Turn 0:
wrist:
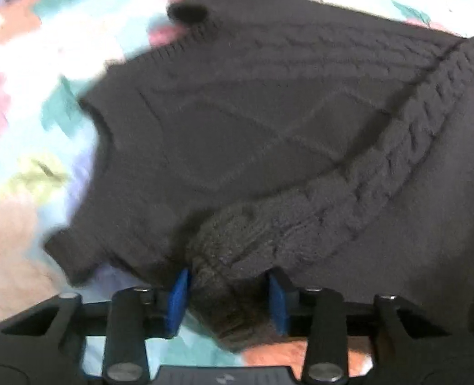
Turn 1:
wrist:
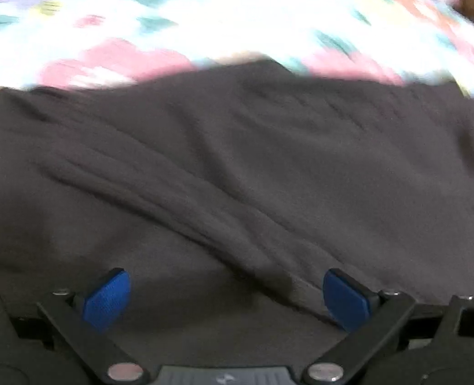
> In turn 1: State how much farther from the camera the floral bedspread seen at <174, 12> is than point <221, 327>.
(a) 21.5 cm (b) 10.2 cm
(a) 21.5 cm
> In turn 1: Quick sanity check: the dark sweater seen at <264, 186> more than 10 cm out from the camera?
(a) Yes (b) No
(a) Yes
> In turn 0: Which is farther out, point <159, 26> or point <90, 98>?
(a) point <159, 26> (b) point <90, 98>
(a) point <159, 26>
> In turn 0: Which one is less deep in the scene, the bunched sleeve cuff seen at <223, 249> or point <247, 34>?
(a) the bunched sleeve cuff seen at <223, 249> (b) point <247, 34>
(a) the bunched sleeve cuff seen at <223, 249>
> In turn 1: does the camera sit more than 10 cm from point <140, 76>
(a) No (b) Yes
(b) Yes
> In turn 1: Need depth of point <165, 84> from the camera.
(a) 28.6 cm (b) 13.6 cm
(a) 28.6 cm
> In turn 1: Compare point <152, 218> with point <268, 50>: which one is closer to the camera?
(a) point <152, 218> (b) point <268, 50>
(a) point <152, 218>
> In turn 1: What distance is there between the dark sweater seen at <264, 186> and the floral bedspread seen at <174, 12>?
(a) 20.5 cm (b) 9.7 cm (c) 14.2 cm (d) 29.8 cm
(d) 29.8 cm
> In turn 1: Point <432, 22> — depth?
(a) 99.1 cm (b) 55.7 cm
(b) 55.7 cm
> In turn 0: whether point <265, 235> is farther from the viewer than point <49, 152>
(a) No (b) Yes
(a) No
